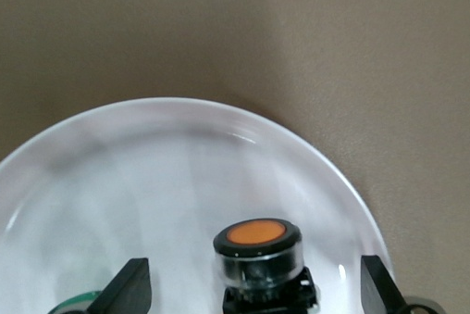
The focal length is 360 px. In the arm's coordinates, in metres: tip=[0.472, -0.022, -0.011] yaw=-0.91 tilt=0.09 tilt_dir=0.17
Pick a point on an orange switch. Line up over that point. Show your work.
Orange switch: pixel (259, 272)
Where the gripper would land: (255, 263)
Error right in the image ≈ 0.003 m
Error up in the image ≈ 0.012 m (measured in the arm's xy plane; from this camera angle, the point appears below the landing spot)
Image right, in the arm's axes = (cos(yaw), sin(yaw)) = (cos(-0.91), sin(-0.91)) = (0.614, -0.790)
Image up, in the arm's axes = (-sin(yaw), cos(yaw)) = (0.790, 0.614)
Move = error right × image right + error up × image up = 0.003 × (0.614, -0.790) + 0.012 × (0.790, 0.614) = (0.011, 0.005) m
Goal = tip + move = (0.472, -0.022) + (0.011, 0.005) = (0.483, -0.017) m
Distance to move = √(0.011² + 0.005²) = 0.012 m
Lined up before moving (within 0.02 m)? 0.012 < 0.02, so yes
